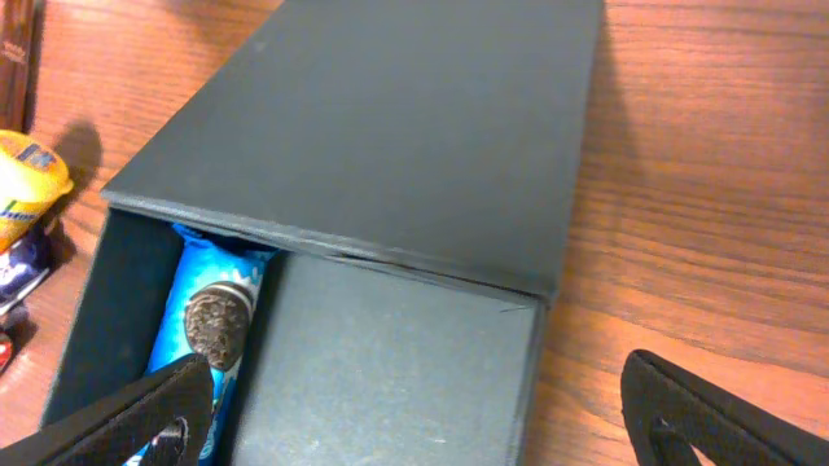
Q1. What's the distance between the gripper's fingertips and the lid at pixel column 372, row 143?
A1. ~12.1 cm

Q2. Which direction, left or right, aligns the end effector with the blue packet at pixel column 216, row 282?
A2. left

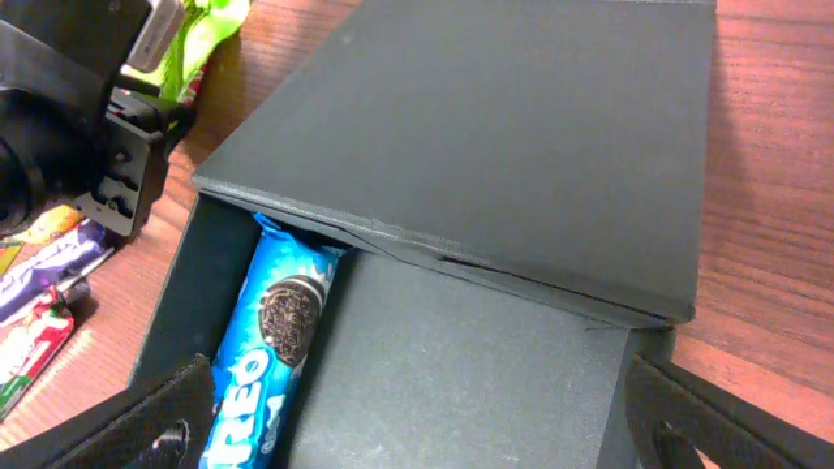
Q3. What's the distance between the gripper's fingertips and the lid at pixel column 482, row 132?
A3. ~12.6 cm

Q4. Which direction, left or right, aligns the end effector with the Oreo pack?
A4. left

